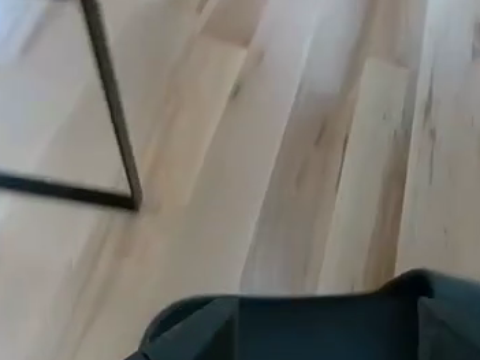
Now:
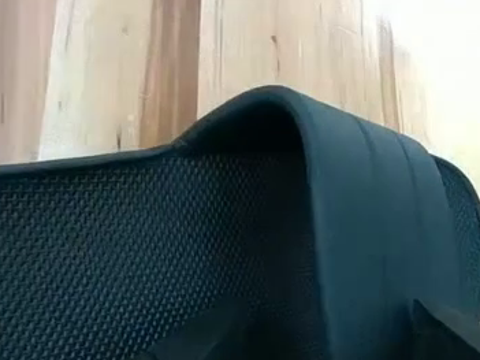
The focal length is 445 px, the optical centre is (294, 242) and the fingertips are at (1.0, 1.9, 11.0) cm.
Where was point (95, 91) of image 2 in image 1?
[344, 258]
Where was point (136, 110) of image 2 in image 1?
[363, 266]
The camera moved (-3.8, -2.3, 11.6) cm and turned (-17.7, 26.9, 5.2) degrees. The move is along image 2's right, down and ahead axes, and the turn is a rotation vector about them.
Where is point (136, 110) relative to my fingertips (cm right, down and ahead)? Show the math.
Match in image 1: (363, 266)
Lens distortion: small, but the shift is too small to rely on once the turn is undone
Depth ~ 14.0 cm
Right of the camera = (x - centre x) * depth / focal length = (136 - 294) * 14.0 / 445 = -5.0 cm
Down from the camera = (y - centre y) * depth / focal length = (110 - 242) * 14.0 / 445 = -4.2 cm
From the fingertips = (right, down, depth) - fingertips = (-5.0, -4.2, 14.0) - (1.0, 1.9, 11.0) = (-6.0, -6.1, 3.0) cm
Between the fingers? no
